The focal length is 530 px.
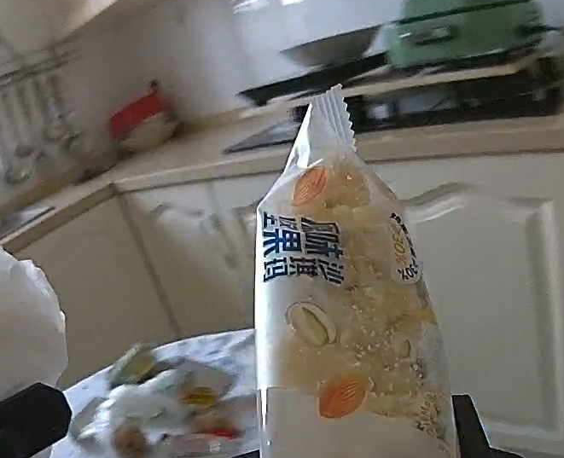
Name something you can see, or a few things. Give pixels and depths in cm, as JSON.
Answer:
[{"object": "tall snack packet", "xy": [347, 362], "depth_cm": 9.3}]

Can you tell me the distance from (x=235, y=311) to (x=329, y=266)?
1298mm

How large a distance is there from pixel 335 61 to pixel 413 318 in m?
1.08

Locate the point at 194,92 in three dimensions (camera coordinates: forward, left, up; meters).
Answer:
(1.955, 0.341, 0.520)

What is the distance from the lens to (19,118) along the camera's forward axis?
1.77 m

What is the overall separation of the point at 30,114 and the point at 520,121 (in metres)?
1.71

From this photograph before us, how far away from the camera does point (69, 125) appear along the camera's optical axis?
1.91 meters

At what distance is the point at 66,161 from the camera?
190.4 cm

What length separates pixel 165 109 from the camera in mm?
2042

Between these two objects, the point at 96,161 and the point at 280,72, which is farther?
the point at 96,161

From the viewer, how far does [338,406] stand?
8.7 cm

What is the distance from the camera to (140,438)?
1.396 feet

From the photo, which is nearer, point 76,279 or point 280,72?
point 76,279

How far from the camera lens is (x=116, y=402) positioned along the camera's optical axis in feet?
1.40

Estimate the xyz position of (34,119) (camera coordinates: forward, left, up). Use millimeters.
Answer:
(1814, 946, 420)

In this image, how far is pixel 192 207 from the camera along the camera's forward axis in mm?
1284

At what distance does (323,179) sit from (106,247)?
143.3 centimetres

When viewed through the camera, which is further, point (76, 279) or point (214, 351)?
point (76, 279)
